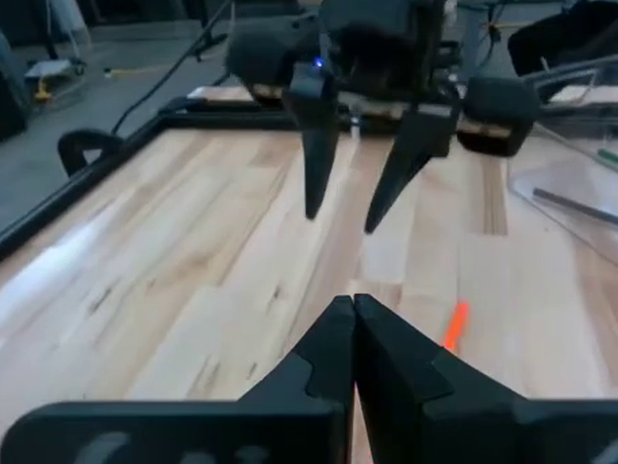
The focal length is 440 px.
The point at x=344, y=233 appears at a camera distance of 0.435 meters.
In this image, the depth of the point at x=169, y=325 is roughly 0.358 meters.
In this photo, of the point at x=263, y=428 and the point at x=548, y=313, the more distant one is the point at x=548, y=313.
Of the point at x=206, y=323 and the point at x=610, y=176, the more distant from the viewpoint is the point at x=610, y=176.
